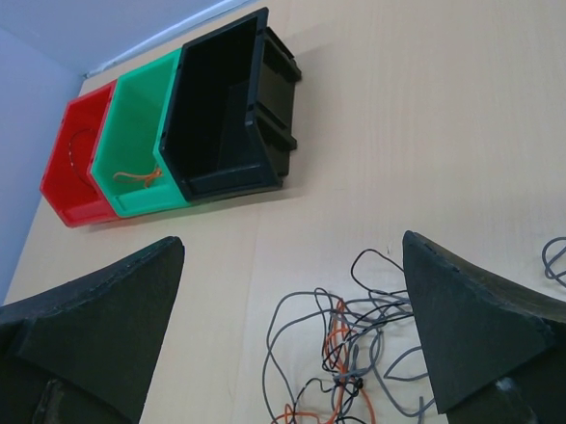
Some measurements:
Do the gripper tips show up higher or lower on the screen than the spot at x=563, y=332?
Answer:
higher
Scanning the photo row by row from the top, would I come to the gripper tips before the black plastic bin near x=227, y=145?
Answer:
no
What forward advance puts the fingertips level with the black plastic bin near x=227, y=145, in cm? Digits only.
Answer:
25.4
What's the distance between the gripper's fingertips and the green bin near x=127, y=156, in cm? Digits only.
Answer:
40.6
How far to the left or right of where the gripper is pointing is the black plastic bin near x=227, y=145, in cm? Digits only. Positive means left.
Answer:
8.5
